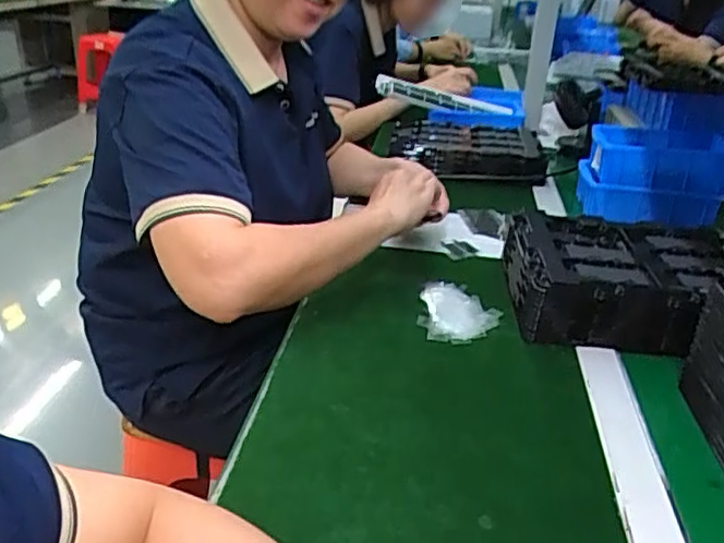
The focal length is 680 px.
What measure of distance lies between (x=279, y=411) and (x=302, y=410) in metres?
0.020

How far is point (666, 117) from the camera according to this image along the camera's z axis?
3.774ft

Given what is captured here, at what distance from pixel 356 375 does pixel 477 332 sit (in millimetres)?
165

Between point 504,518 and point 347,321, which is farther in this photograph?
point 347,321

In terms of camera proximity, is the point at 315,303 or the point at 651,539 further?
the point at 315,303

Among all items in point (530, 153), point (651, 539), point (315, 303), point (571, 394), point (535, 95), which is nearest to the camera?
point (651, 539)

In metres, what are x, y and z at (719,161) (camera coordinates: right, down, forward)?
(0.521, -0.160, 0.994)

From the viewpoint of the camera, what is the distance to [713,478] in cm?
53.7

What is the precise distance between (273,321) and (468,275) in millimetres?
254

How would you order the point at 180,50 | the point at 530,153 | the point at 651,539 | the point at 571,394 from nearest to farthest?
the point at 651,539, the point at 571,394, the point at 180,50, the point at 530,153

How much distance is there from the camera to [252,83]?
30.59 inches

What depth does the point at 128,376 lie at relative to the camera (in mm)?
887

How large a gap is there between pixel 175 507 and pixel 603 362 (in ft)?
1.550

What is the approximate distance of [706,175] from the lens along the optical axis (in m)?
0.997

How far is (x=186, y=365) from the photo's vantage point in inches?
34.71

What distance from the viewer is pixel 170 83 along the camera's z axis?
2.124 ft

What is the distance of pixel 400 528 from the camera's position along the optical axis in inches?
18.84

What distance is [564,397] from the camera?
62.0 centimetres

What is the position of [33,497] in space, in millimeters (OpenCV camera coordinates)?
(-147, 101, 305)

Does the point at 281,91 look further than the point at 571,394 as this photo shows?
Yes

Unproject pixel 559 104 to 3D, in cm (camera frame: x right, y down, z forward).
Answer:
(42.0, -35.5, 144.8)

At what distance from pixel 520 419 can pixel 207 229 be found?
0.324 m

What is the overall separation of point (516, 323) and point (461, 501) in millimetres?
279
